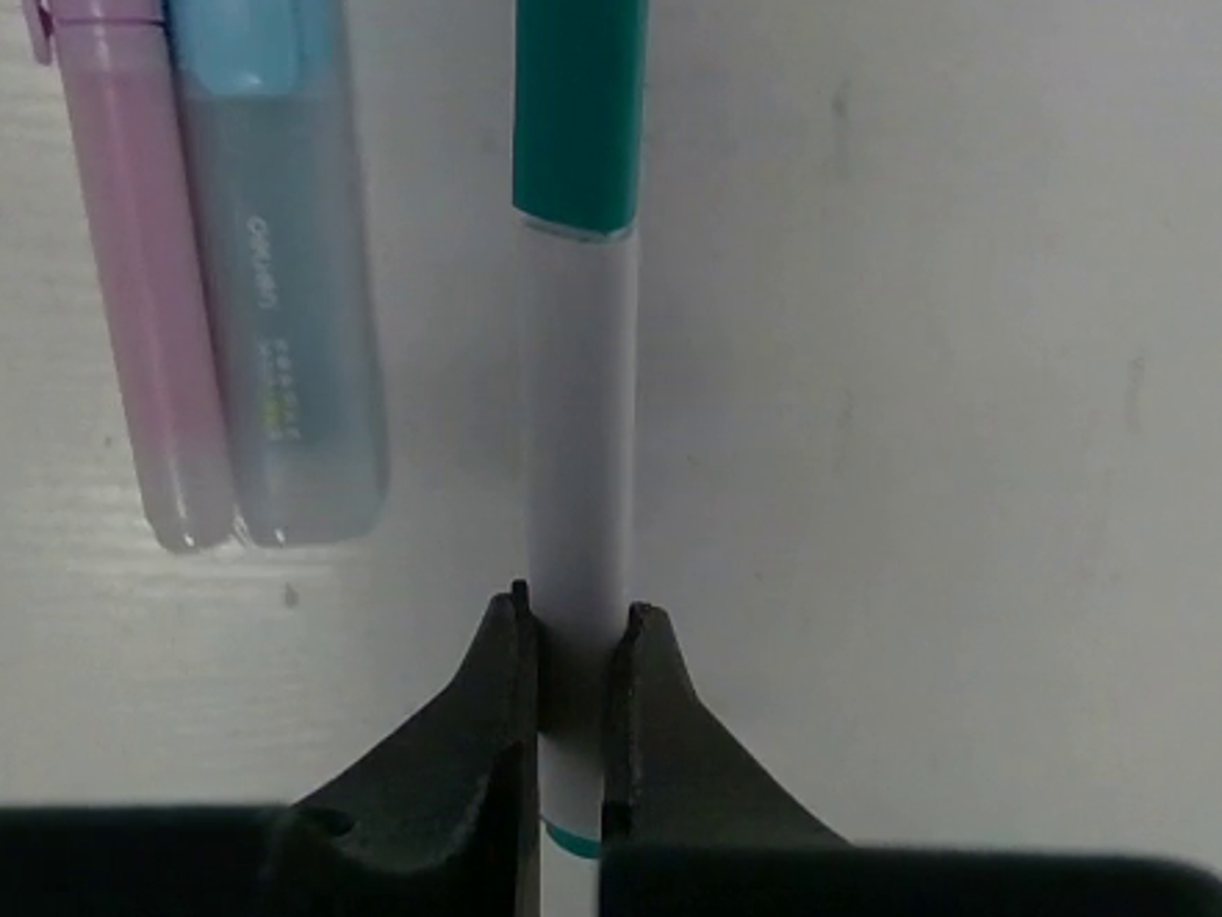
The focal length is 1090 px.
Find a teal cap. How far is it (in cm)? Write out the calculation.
Location: (583, 51)
Opposite edges: (517, 47), (644, 51)
Size in the image = sqrt((644 - 517)^2 + (51 - 47)^2) = 127 px
Physical size ≈ 1.2 cm
Distance = focal length * physical size / size in the image = 1090 * 1.2 / 127 = 10.3 cm
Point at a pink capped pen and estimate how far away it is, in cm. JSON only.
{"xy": [131, 245], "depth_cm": 15.8}
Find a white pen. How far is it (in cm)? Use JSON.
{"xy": [583, 425], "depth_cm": 11.7}
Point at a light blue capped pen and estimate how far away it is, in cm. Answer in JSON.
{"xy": [281, 189], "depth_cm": 16.7}
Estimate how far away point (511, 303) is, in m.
0.192
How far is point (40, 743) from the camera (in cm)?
20.2
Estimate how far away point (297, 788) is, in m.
0.217
